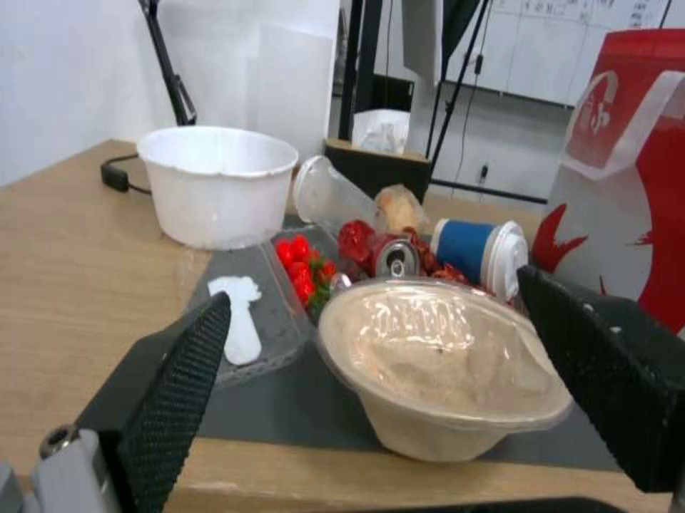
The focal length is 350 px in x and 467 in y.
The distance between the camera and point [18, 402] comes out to 25.3 centimeters.
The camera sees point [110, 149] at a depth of 71.5 centimeters.
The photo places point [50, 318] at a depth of 32.4 centimeters.
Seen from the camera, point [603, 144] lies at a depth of 47.6 centimeters.
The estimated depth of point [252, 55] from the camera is 72.4 centimeters.
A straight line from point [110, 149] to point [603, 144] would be 88.5 centimeters long.
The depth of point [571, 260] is 52.2 centimeters.
